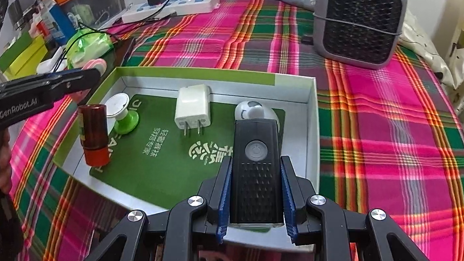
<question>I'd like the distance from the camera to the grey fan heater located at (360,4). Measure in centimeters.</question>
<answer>18.3 cm</answer>
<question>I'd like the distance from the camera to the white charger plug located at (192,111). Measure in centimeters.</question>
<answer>17.7 cm</answer>
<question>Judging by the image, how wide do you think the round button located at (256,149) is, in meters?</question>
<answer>0.013 m</answer>
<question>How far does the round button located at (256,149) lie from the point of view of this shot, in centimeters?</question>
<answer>11.3 cm</answer>
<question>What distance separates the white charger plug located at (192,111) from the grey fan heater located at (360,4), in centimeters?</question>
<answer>21.4 cm</answer>
